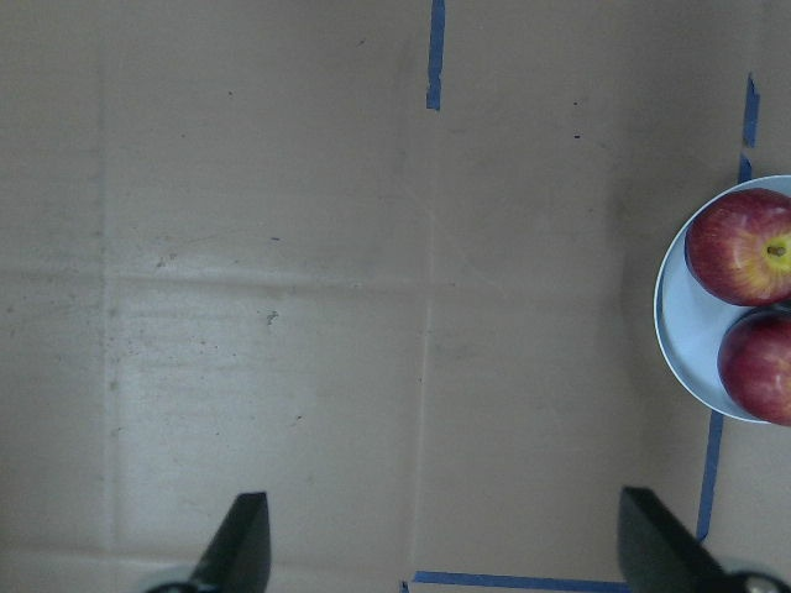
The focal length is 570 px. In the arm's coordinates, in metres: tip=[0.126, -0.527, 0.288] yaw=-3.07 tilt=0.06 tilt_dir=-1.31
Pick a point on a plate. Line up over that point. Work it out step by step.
Plate: pixel (682, 340)
Going straight down, the gripper lands at: (421, 355)
Gap right in the picture ≈ 0.197 m
Gap up in the picture ≈ 0.010 m
Picture right, in the arm's axes = (cos(yaw), sin(yaw)) = (cos(-3.07), sin(-3.07)) = (-0.997, -0.072)
Picture up, in the arm's axes = (-sin(yaw), cos(yaw)) = (0.072, -0.997)
Move = gap right × picture right + gap up × picture up = 0.197 × (-0.997, -0.072) + 0.010 × (0.072, -0.997) = (-0.196, -0.024) m
Goal = tip + move = (0.126, -0.527) + (-0.196, -0.024) = (-0.070, -0.551) m
Length of the move = √((-0.196)² + (-0.024)²) = 0.197 m
Lined up before moving (within 0.02 m)? 0.197 ≥ 0.02, so no
